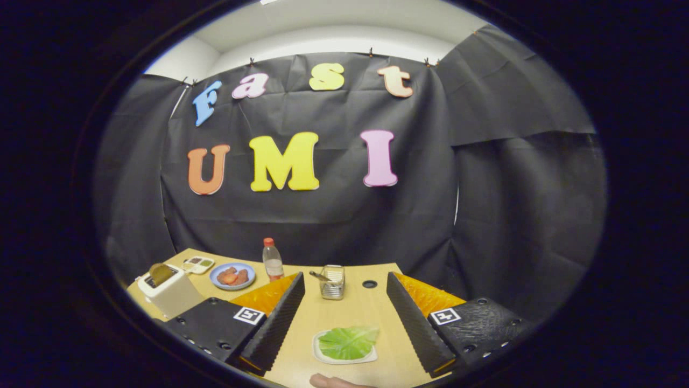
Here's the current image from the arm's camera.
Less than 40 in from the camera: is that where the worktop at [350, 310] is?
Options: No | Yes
Yes
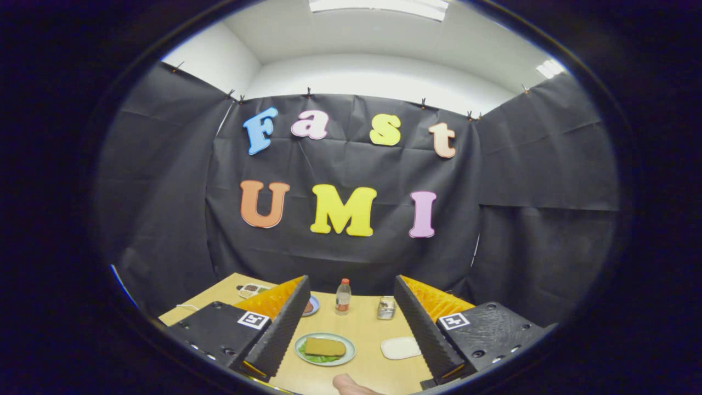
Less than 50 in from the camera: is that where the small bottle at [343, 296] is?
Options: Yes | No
Yes
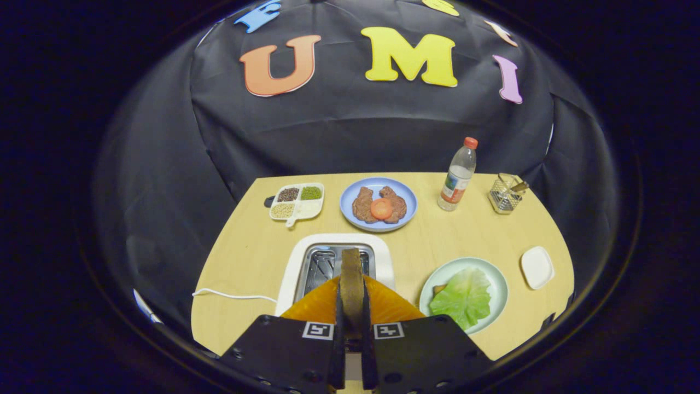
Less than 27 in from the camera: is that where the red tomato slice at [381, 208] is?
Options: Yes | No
Yes
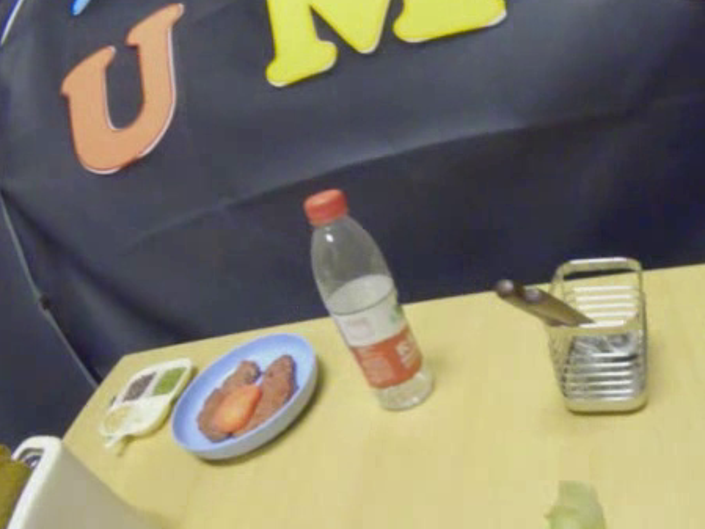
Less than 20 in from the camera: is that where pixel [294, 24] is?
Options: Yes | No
No
